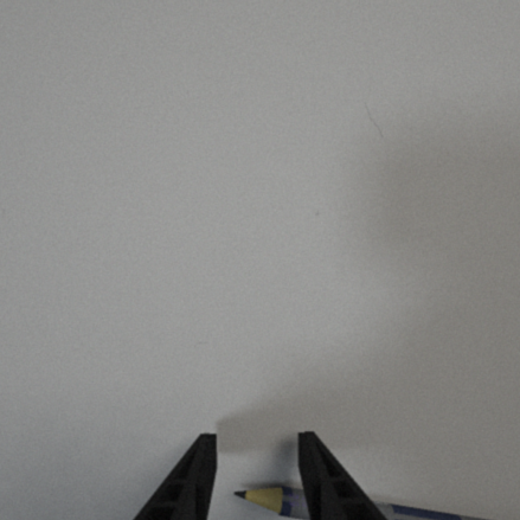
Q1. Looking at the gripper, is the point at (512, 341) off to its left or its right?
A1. right

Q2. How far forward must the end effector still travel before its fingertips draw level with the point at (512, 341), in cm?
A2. approx. 0.7 cm

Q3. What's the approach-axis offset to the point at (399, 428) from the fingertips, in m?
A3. approx. 0.009 m

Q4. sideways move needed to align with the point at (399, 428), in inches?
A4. right: 1.9 in

